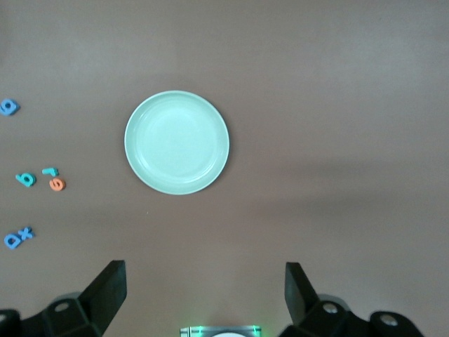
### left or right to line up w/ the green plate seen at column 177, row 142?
I'm going with left.

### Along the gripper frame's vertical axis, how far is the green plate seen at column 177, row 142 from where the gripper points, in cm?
Move the gripper 6.9 cm up.

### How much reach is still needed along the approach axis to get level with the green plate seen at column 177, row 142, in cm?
38.3 cm ahead.

